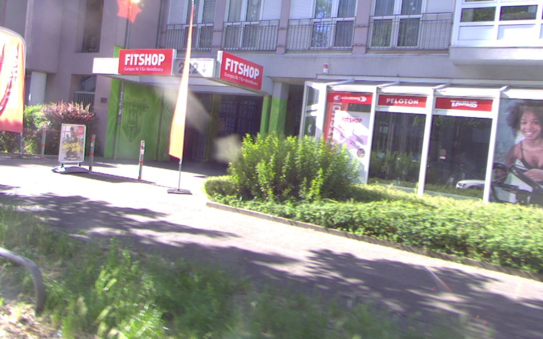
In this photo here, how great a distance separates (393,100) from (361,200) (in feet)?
12.7

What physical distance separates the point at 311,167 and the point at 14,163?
28.0 ft

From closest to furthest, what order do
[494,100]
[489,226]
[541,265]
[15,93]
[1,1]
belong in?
[541,265] < [489,226] < [494,100] < [15,93] < [1,1]

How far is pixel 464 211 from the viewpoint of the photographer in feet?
21.8

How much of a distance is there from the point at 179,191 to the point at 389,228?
15.8 feet

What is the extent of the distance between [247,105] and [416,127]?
8.88 m

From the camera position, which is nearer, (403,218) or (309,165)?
(403,218)

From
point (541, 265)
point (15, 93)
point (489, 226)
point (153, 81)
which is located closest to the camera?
point (541, 265)

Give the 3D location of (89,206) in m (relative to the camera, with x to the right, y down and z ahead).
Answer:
(-2.88, 0.56, 7.28)

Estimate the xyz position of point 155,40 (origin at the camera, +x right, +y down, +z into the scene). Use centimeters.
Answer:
(-431, -461, 1684)

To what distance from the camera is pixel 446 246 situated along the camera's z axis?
6.06m

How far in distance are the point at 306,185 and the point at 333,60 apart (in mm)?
6562

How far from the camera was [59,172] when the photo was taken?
1064 centimetres

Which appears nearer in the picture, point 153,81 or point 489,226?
point 489,226

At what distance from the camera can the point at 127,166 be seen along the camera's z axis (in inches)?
565

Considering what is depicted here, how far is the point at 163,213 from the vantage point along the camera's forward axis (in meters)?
7.27

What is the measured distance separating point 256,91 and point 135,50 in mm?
5324

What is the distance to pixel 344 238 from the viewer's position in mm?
6767

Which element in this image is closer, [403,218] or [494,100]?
[403,218]

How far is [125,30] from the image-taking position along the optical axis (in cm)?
1565

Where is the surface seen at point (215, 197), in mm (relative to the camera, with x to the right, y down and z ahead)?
(-1016, 485, 8365)

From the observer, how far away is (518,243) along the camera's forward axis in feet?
18.5

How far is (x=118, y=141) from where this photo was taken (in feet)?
52.1
